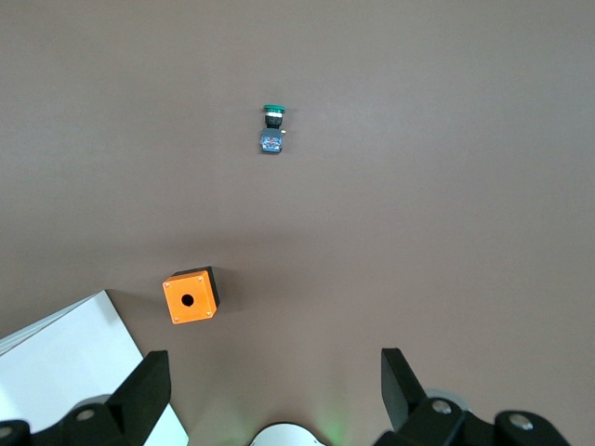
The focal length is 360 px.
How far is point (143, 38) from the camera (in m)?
0.612
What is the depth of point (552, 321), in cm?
69.2
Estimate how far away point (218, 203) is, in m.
0.658
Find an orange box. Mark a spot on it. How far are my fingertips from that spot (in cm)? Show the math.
Where the fingertips would meet: at (275, 355), depth ≈ 16.4 cm
Orange box: at (191, 290), depth ≈ 62.0 cm
Ahead = object depth - fingertip depth = 62.0 - 16.4 = 45.6 cm
Right of the fingertips ≈ -17.6 cm
Down from the fingertips ≈ 5.4 cm
Straight-line distance = √(ahead² + right² + down²) = √(45.6² + (-17.6)² + 5.4²) = 49.2 cm
